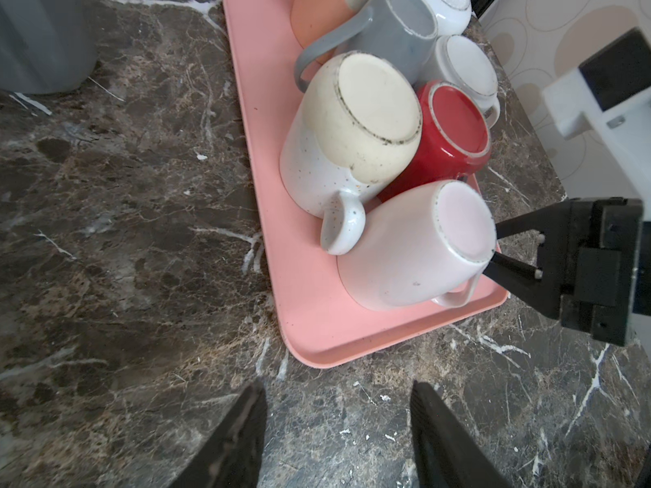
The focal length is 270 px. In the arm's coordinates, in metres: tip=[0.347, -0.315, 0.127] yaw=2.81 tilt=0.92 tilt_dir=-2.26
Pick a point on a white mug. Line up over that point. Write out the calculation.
White mug: at (424, 248)
Spot straight below the gripper: (266, 380)
Error right in the picture ≈ 0.067 m
Error up in the picture ≈ 0.071 m
Picture right, in the arm's axes = (cos(yaw), sin(yaw)) = (cos(2.81), sin(2.81)) = (-0.946, 0.326)
Picture up, in the arm's axes = (-sin(yaw), cos(yaw)) = (-0.326, -0.946)
Move = error right * picture right + error up * picture up = 0.067 * (-0.946, 0.326) + 0.071 * (-0.326, -0.946) = (-0.087, -0.045) m
Target = tip + move = (0.347, -0.315) + (-0.087, -0.045) = (0.260, -0.360) m
Distance to move = sqrt((-0.087)^2 + (-0.045)^2) = 0.098 m
Lined up already (within 0.02 m)? 0.098 >= 0.02, so no
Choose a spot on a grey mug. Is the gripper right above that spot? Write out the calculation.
Grey mug: at (392, 29)
Spot straight below the gripper: (266, 380)
Error right in the picture ≈ 0.050 m
Error up in the picture ≈ 0.228 m
Picture right, in the arm's axes = (cos(yaw), sin(yaw)) = (cos(2.81), sin(2.81)) = (-0.946, 0.326)
Picture up, in the arm's axes = (-sin(yaw), cos(yaw)) = (-0.326, -0.946)
Move = error right * picture right + error up * picture up = 0.050 * (-0.946, 0.326) + 0.228 * (-0.326, -0.946) = (-0.122, -0.199) m
Target = tip + move = (0.347, -0.315) + (-0.122, -0.199) = (0.225, -0.514) m
Distance to move = sqrt((-0.122)^2 + (-0.199)^2) = 0.233 m
Lined up (within 0.02 m)? 0.233 >= 0.02, so no
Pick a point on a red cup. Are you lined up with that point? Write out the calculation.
Red cup: at (454, 149)
Spot straight below the gripper: (266, 380)
Error right in the picture ≈ 0.111 m
Error up in the picture ≈ 0.154 m
Picture right, in the arm's axes = (cos(yaw), sin(yaw)) = (cos(2.81), sin(2.81)) = (-0.946, 0.326)
Picture up, in the arm's axes = (-sin(yaw), cos(yaw)) = (-0.326, -0.946)
Move = error right * picture right + error up * picture up = 0.111 * (-0.946, 0.326) + 0.154 * (-0.326, -0.946) = (-0.155, -0.109) m
Target = tip + move = (0.347, -0.315) + (-0.155, -0.109) = (0.192, -0.424) m
Distance to move = sqrt((-0.155)^2 + (-0.109)^2) = 0.189 m
Lined up (within 0.02 m)? 0.189 >= 0.02, so no
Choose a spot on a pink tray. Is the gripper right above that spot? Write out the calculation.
Pink tray: at (332, 331)
Spot straight below the gripper: (266, 380)
Error right in the picture ≈ 0.048 m
Error up in the picture ≈ 0.032 m
Picture right, in the arm's axes = (cos(yaw), sin(yaw)) = (cos(2.81), sin(2.81)) = (-0.946, 0.326)
Picture up, in the arm's axes = (-sin(yaw), cos(yaw)) = (-0.326, -0.946)
Move = error right * picture right + error up * picture up = 0.048 * (-0.946, 0.326) + 0.032 * (-0.326, -0.946) = (-0.056, -0.015) m
Target = tip + move = (0.347, -0.315) + (-0.056, -0.015) = (0.291, -0.330) m
Distance to move = sqrt((-0.056)^2 + (-0.015)^2) = 0.058 m
Lined up (within 0.02 m)? 0.058 >= 0.02, so no
